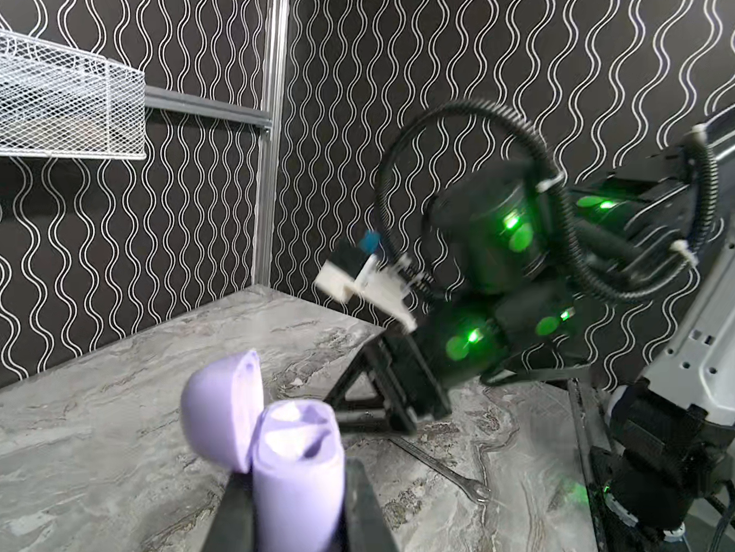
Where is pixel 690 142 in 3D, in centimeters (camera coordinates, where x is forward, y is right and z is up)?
(30.8, 22.6, 8.9)

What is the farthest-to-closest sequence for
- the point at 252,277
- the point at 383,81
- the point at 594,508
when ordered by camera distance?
the point at 252,277
the point at 383,81
the point at 594,508

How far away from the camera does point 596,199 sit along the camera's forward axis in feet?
1.018

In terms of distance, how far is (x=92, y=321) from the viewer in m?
0.565

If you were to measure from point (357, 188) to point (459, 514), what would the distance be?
24.45 inches

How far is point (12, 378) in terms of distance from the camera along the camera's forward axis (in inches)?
18.15

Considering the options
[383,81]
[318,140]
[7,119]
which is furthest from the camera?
[318,140]

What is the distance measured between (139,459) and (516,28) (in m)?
0.835

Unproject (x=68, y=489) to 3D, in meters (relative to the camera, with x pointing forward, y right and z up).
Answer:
(0.331, -0.312, -0.209)

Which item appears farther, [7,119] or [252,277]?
[252,277]

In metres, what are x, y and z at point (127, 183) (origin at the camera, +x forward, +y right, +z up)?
(0.583, -0.430, 0.154)

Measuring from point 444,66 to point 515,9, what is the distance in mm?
130

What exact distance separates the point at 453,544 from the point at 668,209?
1.107ft

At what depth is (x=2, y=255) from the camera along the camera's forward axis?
42.5cm

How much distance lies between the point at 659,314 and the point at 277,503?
80.4 centimetres

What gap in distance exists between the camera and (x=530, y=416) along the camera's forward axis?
0.639 meters

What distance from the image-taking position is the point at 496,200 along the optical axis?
0.780 ft

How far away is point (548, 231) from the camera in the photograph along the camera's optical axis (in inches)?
10.03

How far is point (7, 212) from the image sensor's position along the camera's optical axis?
1.388 feet

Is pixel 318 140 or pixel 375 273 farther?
pixel 318 140

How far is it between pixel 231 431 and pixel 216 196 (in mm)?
814

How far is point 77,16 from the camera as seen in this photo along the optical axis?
1.501ft

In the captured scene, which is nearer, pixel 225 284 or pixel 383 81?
pixel 383 81
